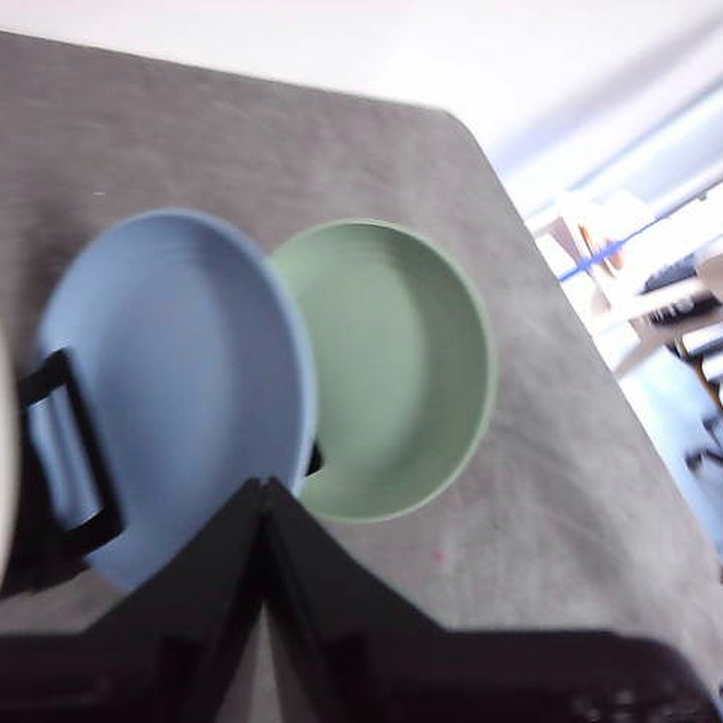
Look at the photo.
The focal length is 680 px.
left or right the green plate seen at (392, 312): Right
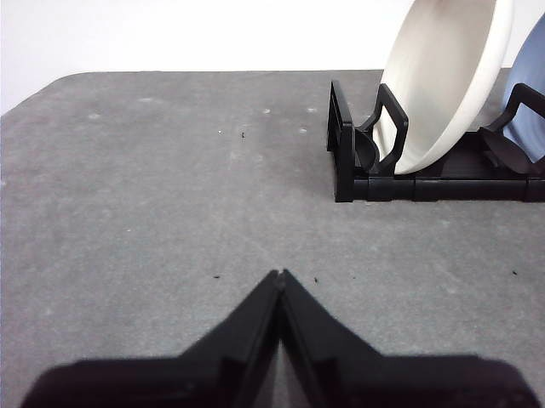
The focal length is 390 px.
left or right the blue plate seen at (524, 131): Right
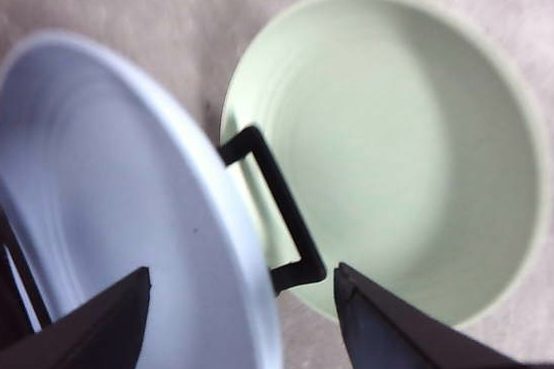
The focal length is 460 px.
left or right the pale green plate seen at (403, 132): Right
